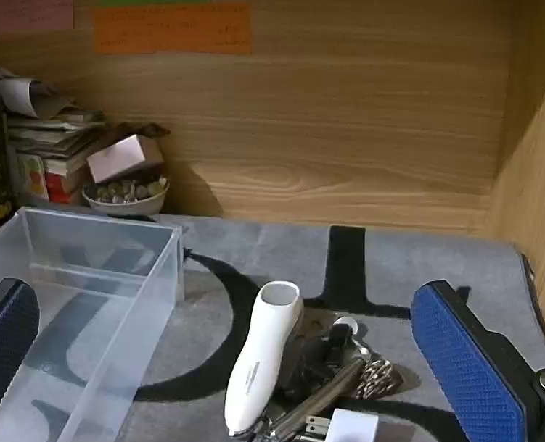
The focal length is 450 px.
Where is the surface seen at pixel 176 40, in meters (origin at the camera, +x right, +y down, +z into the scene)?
(-0.115, -0.220, 0.507)

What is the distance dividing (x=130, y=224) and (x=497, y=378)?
34.6 cm

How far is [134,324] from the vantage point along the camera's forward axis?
29.1 cm

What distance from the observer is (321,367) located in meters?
0.325

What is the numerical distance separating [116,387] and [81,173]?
33.1cm

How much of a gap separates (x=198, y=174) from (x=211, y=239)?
0.375ft

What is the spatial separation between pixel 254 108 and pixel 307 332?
0.939ft

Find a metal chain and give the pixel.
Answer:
(379, 378)

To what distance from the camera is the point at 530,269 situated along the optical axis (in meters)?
0.405

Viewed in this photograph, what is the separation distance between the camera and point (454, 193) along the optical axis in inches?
21.57

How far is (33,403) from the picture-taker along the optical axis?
0.908 ft

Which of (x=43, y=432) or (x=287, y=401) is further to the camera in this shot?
(x=287, y=401)

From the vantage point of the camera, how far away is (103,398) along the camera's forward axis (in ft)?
0.761

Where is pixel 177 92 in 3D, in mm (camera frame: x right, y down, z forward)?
(-118, -161, 537)

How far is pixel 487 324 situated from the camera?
38.3cm

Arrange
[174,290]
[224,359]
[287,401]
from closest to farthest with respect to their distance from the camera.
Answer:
[287,401] → [224,359] → [174,290]

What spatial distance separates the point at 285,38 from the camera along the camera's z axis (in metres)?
0.493

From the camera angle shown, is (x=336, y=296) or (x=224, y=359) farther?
(x=336, y=296)
